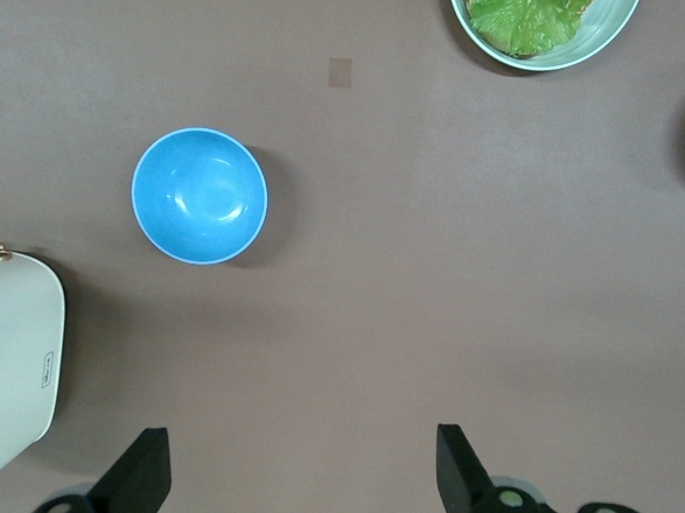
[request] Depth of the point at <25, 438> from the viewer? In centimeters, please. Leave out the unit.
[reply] 47.9
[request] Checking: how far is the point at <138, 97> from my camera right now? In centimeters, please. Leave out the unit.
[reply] 48.0
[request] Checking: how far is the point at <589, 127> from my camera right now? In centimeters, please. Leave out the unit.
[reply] 49.7
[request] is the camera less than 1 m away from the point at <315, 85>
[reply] yes
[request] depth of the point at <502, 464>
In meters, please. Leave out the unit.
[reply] 0.563
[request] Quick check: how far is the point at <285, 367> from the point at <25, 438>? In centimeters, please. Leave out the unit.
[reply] 29.1
